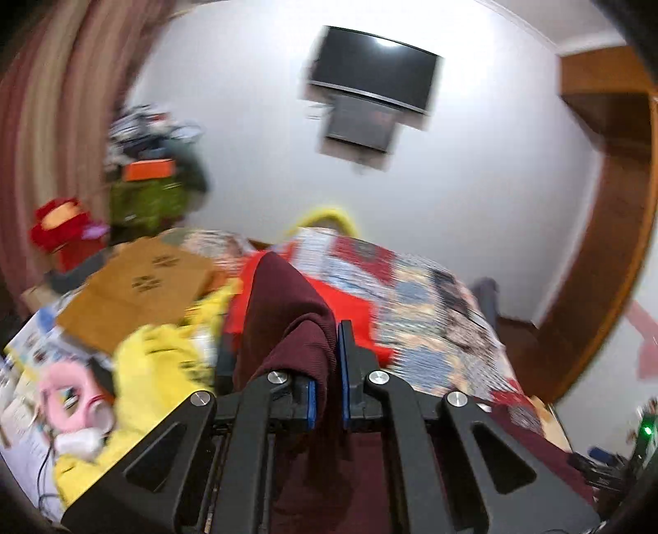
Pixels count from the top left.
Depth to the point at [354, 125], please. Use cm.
124 centimetres.
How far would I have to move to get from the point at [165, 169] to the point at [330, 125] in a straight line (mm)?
940 millimetres.
